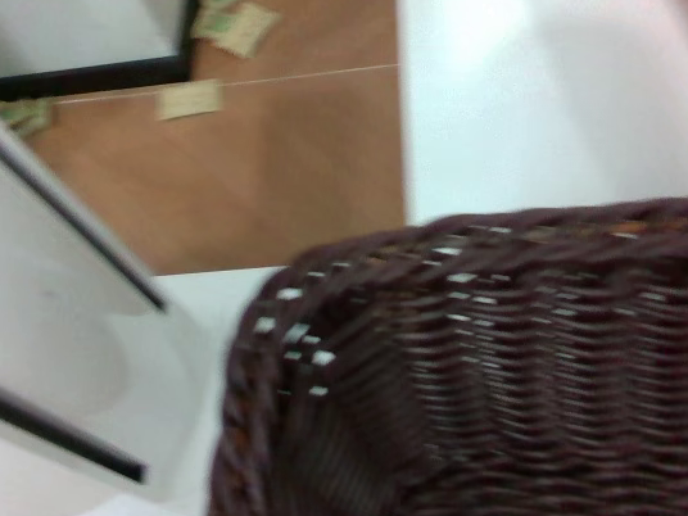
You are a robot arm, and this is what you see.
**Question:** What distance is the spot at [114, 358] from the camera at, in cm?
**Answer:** Estimated at 63.5 cm.

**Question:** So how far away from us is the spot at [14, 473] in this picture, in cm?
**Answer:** It's about 56.6 cm away.

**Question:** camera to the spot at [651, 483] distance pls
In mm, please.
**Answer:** The depth is 261 mm.

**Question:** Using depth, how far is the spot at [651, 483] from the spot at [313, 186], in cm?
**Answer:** ~91.2 cm

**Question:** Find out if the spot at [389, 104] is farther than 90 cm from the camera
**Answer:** Yes

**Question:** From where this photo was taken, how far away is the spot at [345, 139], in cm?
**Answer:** 117.0 cm.

